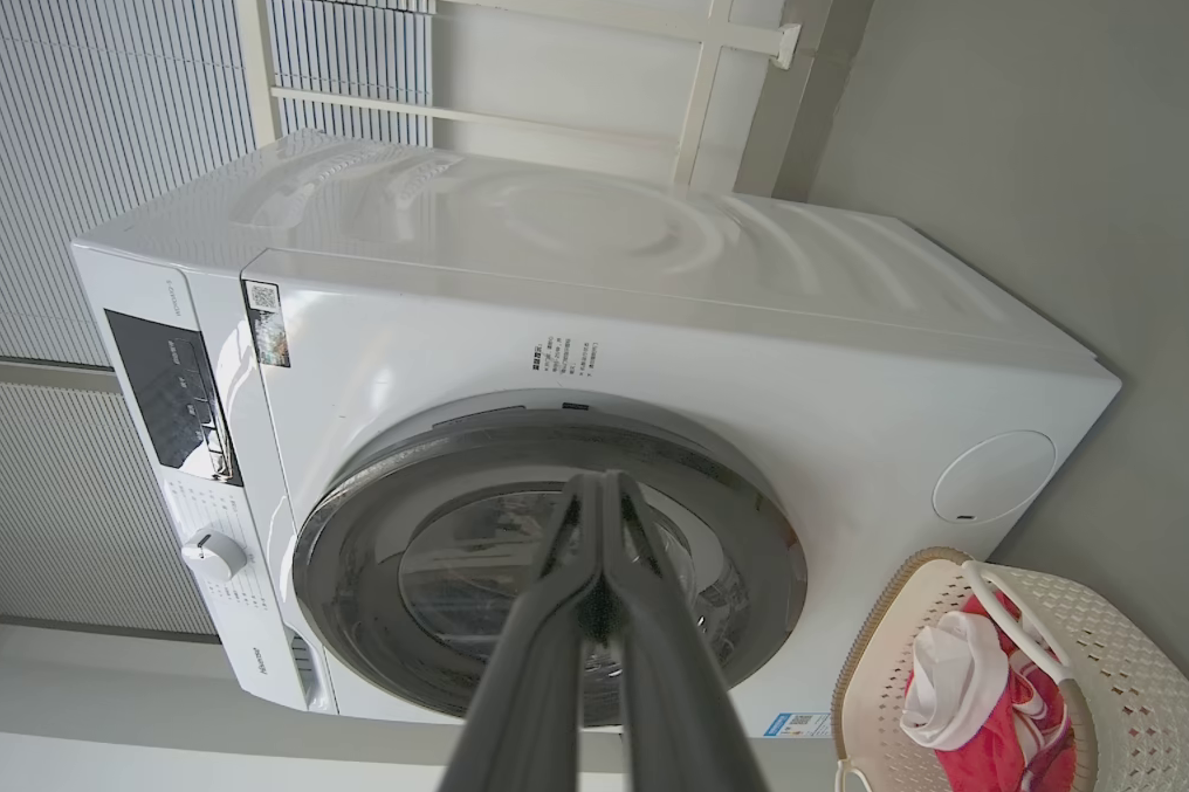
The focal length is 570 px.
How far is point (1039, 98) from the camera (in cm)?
56.6
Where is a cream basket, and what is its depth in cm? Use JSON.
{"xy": [1142, 722], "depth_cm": 34.6}
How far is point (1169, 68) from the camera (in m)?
0.433
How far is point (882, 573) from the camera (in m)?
0.574
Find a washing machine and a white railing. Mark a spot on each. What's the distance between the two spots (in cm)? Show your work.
Washing machine: pixel (420, 328), depth ≈ 42.1 cm
White railing: pixel (710, 29), depth ≈ 103.2 cm
Offset in the image plane ≈ 70.6 cm
Depth offset = 103.2 - 42.1 = 61.1 cm
Distance = √(offset in the image plane² + depth offset²) = √(70.6² + 61.1²) = 93.4 cm
